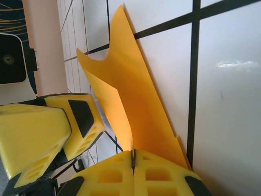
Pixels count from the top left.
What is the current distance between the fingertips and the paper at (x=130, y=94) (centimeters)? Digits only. 4.3
